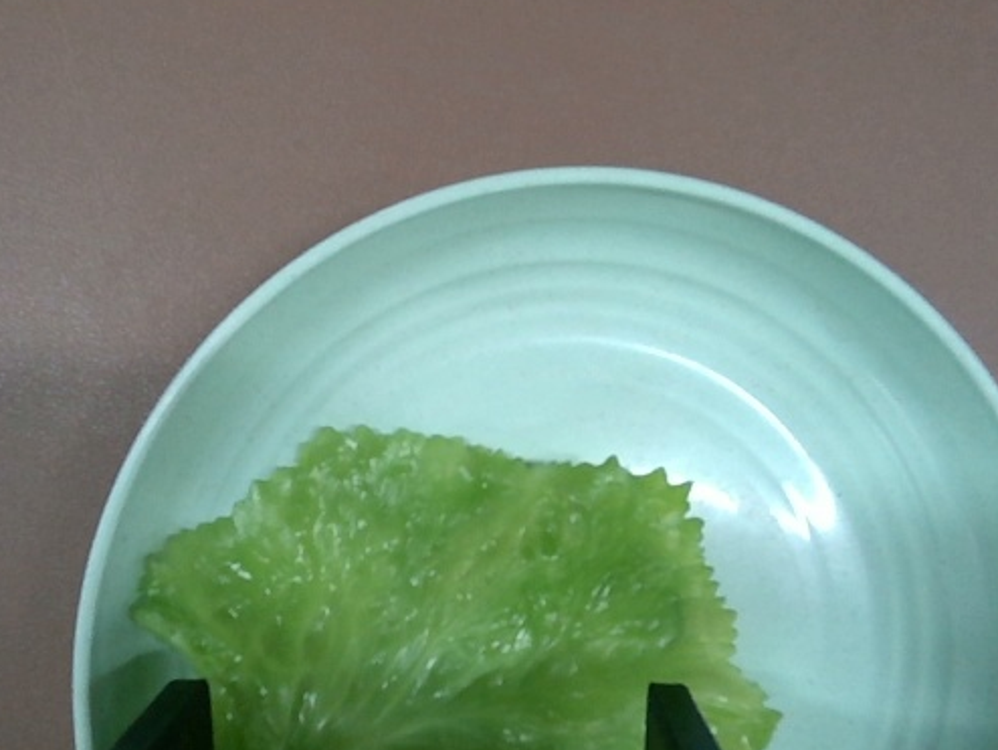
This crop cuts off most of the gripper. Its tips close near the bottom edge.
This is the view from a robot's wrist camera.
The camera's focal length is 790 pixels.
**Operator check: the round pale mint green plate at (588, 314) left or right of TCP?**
right

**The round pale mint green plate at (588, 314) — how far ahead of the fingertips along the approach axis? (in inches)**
0.5 in more.

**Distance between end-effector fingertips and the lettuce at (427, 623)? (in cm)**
Looks like 2.5 cm.

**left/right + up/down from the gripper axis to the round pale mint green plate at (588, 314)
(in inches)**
Move 1.4 in to the right and 3.4 in up.

